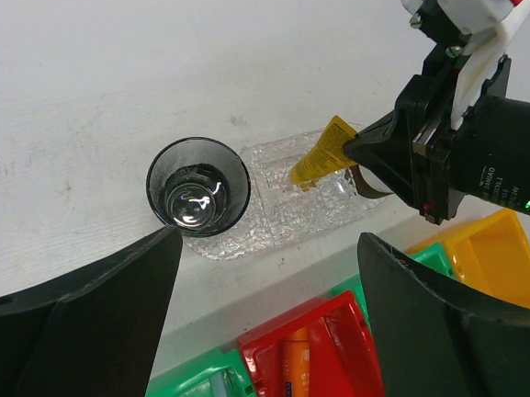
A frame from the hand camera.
> left or right for the orange bin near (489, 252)
right
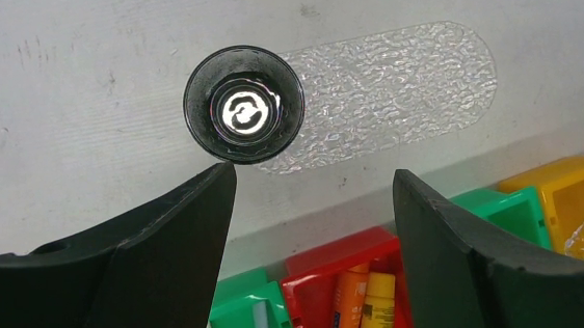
> left or right for the orange toothpaste tube near (352, 281)
right
